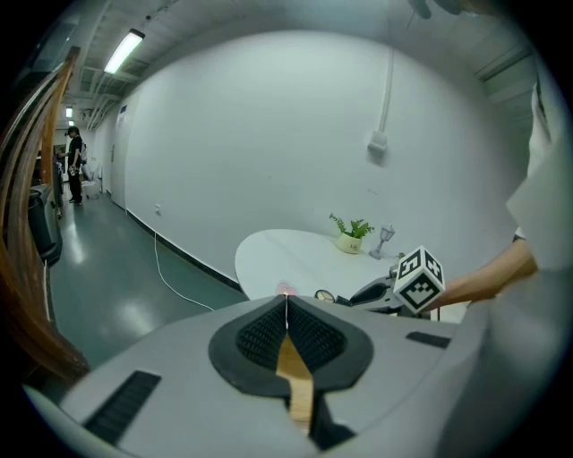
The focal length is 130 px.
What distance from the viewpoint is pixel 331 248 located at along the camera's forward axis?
2.047 feet

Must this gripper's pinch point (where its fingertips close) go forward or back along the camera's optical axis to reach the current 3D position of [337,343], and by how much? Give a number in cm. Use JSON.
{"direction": "back", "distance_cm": 5.9}

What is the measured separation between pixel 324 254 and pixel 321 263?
8.0 cm

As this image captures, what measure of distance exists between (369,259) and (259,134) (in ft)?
3.145

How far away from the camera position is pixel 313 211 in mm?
781

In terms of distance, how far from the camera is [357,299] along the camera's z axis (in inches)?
11.52

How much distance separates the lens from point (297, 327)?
3.39 inches

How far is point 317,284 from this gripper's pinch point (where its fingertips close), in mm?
276

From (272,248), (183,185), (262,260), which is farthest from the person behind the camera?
(183,185)

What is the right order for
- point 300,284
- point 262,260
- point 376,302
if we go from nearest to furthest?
point 376,302
point 300,284
point 262,260

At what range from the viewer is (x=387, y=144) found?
578 mm

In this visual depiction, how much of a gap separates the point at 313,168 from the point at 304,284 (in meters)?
0.625

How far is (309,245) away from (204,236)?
36.89 inches

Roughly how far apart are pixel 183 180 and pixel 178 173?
0.098m

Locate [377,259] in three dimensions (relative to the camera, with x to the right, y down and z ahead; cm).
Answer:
(49.2, 17.4, 65.0)

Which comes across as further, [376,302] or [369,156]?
[369,156]

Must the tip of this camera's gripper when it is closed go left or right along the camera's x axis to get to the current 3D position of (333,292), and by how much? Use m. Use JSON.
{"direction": "right", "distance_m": 0.117}

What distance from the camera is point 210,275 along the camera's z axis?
1.164m

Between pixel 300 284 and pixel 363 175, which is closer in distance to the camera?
pixel 300 284

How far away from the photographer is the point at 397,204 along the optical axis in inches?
25.50

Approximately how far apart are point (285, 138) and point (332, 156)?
0.966 feet

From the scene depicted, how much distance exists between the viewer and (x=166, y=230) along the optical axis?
3.975ft

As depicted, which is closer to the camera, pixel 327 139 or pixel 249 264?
pixel 249 264

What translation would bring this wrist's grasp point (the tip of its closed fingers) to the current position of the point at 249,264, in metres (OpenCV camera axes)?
(-0.112, 0.046, 0.245)

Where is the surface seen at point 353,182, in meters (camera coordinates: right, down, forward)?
(0.365, -0.251, 0.685)

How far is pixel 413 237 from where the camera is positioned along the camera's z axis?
0.663 m

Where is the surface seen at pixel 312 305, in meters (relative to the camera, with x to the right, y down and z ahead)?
(0.017, 0.053, 0.085)
